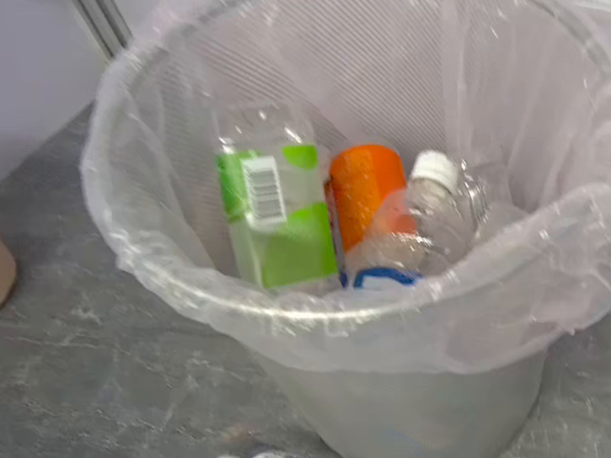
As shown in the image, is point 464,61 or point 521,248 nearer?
point 521,248

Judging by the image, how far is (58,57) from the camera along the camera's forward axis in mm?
893

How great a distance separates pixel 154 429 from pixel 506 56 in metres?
0.414

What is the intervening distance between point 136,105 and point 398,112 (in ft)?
0.591

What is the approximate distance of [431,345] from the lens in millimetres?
246

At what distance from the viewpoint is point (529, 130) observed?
1.221 ft

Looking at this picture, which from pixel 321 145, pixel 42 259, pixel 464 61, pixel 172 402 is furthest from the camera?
pixel 42 259

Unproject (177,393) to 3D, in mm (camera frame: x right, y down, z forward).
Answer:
(-104, 141, 568)

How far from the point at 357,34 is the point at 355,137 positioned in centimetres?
7.2

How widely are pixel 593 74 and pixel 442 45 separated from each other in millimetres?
135

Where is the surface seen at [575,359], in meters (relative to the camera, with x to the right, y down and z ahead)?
(0.241, 0.110, 0.468)

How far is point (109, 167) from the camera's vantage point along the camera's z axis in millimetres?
315

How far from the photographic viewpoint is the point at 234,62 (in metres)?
0.397

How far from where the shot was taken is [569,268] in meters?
0.229

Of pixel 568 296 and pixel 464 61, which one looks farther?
pixel 464 61

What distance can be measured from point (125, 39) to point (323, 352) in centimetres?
76.6

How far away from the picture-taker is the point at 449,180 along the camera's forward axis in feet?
1.240

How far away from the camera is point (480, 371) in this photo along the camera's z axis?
0.292 meters

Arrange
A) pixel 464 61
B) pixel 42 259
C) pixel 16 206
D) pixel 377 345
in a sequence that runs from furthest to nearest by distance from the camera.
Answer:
1. pixel 16 206
2. pixel 42 259
3. pixel 464 61
4. pixel 377 345

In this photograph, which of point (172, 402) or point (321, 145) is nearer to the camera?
point (321, 145)

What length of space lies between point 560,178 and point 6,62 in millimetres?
716

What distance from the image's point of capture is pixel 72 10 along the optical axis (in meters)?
0.894

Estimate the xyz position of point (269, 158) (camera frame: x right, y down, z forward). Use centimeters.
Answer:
(-1.4, -3.5, 34.5)
